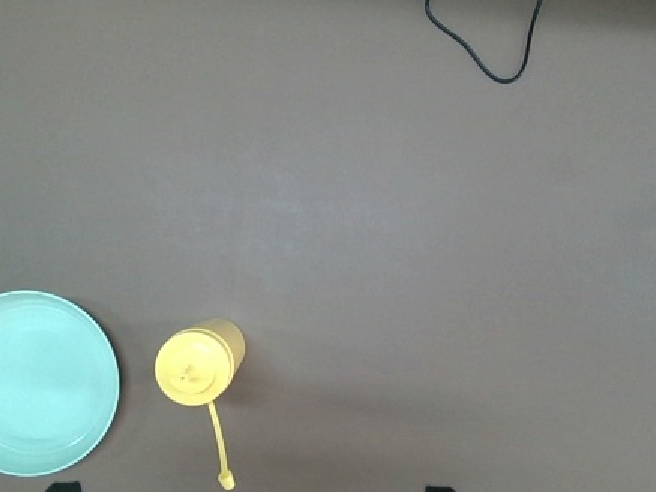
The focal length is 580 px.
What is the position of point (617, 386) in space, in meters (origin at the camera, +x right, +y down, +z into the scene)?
(0.322, 0.157, 0.650)

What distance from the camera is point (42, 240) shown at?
2.040 ft

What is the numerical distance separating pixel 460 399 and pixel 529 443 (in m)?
0.092

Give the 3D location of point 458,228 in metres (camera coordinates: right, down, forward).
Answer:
(0.143, -0.018, 0.650)

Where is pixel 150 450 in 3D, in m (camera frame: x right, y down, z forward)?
(-0.195, 0.225, 0.614)

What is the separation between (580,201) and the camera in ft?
2.167

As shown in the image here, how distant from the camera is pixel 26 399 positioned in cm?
60.2

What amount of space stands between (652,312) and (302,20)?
0.505 m

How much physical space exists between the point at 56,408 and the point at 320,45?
0.491 meters

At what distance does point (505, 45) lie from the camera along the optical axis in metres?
0.666

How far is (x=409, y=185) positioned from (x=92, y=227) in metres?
0.350

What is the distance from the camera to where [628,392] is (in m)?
0.651

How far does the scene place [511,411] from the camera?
64.1 centimetres

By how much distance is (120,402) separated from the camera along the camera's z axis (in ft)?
2.020

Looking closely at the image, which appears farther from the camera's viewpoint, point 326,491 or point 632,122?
point 632,122

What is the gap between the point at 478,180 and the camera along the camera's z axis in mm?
655

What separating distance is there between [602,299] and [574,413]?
0.131m

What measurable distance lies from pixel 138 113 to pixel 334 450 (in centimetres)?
42.8

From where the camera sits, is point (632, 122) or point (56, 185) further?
point (632, 122)

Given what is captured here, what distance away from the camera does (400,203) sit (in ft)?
2.126
